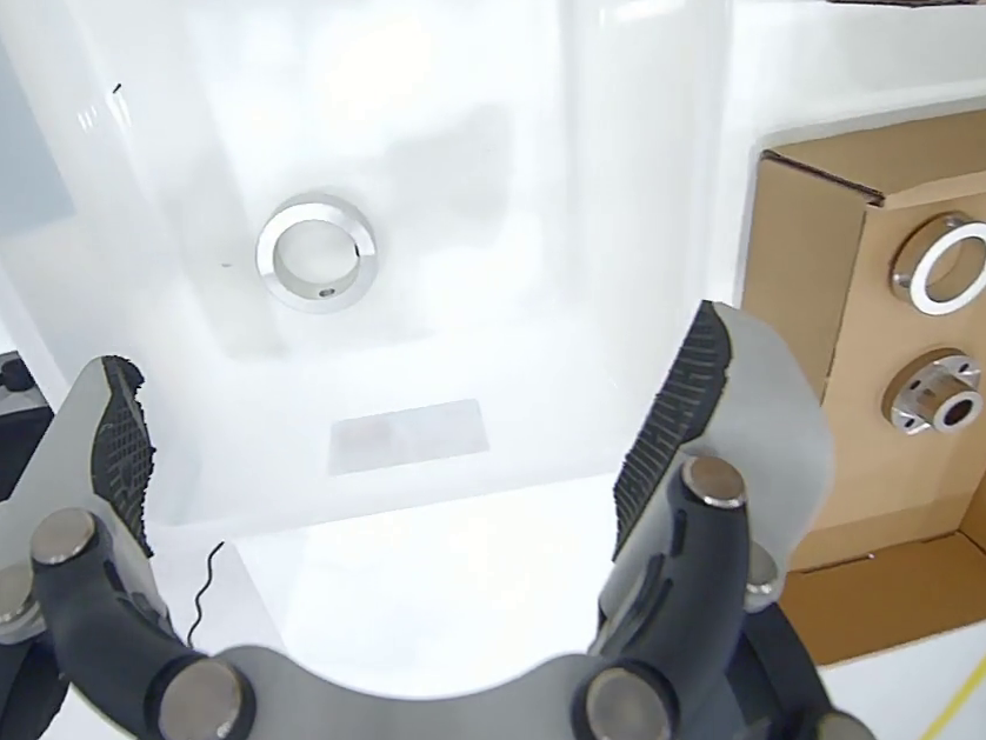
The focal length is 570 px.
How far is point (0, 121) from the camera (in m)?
0.212
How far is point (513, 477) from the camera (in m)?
0.324
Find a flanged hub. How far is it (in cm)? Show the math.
Position in the image: (934, 394)
Endpoints: (885, 394), (979, 389)
Span in pixels = √((979 − 885)² + (394 − 389)²) = 94 px
Physical span ≈ 4.7 cm
Distance from the camera = focal length × physical span / span in pixels = 570 × 4.7 / 94 = 28.5 cm
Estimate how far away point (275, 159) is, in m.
0.228
